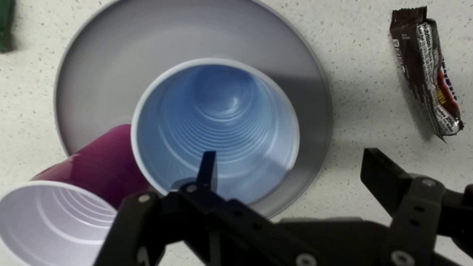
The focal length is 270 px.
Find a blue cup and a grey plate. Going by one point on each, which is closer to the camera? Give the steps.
Blue cup: at (214, 106), depth ≈ 26.5 cm
Grey plate: at (143, 35), depth ≈ 23.6 cm
Depths: 23.6 < 26.5
Closer: grey plate
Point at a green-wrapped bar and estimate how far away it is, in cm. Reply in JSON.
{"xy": [7, 20], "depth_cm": 22.8}
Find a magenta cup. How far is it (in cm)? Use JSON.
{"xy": [58, 209], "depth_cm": 22.0}
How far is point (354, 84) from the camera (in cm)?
26.3
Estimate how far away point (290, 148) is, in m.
0.159
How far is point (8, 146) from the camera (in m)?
0.285
